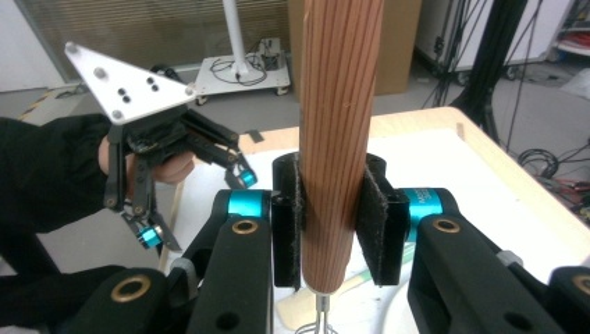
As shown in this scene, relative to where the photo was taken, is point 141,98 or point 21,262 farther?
point 21,262

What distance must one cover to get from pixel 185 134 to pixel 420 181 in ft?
1.21

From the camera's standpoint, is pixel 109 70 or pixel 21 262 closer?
pixel 109 70

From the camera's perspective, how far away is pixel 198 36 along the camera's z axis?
240.4cm

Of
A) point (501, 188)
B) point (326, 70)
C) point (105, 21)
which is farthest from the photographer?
point (105, 21)

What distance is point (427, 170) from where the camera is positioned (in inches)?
19.63

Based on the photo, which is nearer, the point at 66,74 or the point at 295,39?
the point at 295,39

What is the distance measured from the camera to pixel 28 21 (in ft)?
7.06

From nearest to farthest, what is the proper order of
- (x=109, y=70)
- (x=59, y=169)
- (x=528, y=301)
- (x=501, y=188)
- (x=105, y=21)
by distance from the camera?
(x=528, y=301)
(x=109, y=70)
(x=59, y=169)
(x=501, y=188)
(x=105, y=21)

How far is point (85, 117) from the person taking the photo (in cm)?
33.2

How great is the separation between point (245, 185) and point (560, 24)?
8.424 ft

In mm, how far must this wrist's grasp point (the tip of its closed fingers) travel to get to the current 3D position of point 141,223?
193

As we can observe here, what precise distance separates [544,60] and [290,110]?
189.8 centimetres

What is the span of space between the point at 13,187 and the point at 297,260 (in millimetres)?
378

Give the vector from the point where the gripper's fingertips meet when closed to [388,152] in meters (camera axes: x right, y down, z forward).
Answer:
(0.158, -0.031, 0.429)

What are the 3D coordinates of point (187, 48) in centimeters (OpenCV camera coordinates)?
(-88.0, -96.0, 244.9)

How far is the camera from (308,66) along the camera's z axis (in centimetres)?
7.2

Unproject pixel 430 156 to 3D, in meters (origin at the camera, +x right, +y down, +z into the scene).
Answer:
(0.235, -0.016, 0.524)

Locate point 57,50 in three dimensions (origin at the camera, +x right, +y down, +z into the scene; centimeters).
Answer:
(-184.3, -89.4, 232.7)

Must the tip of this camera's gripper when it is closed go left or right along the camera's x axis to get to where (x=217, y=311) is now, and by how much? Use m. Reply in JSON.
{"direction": "left", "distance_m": 0.021}

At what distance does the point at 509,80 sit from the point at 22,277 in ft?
8.36

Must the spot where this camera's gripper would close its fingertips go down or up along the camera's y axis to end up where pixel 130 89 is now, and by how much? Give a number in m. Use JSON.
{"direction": "up", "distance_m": 0.062}

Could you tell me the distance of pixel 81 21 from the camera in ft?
7.30

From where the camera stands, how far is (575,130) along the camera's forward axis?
1586mm

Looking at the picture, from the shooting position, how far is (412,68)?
2243 mm

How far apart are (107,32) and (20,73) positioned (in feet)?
2.58

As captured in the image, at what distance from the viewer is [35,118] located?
2.06 metres
